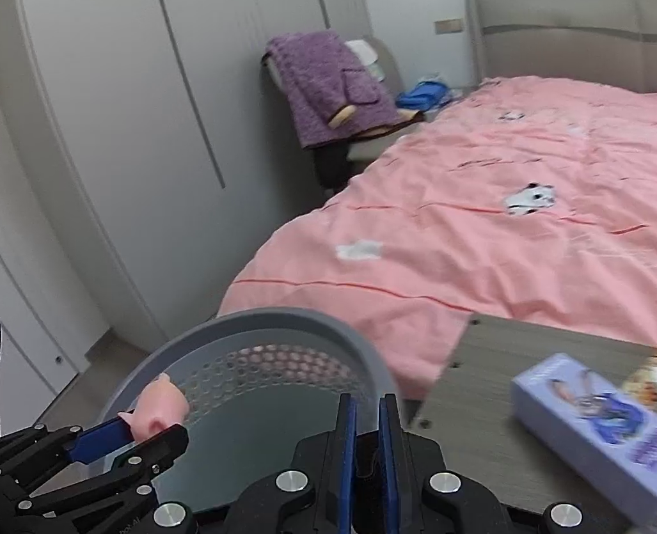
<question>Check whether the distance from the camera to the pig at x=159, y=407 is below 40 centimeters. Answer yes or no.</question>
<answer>yes</answer>
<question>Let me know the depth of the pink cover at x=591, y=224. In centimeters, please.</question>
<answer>49.8 centimeters</answer>
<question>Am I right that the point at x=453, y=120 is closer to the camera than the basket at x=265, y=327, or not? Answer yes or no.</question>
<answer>no</answer>
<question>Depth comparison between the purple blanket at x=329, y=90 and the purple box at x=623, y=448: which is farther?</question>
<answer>the purple blanket</answer>
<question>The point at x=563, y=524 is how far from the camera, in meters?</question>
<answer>0.052 meters</answer>
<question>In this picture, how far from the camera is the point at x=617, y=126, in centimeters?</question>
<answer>89.3 centimeters</answer>
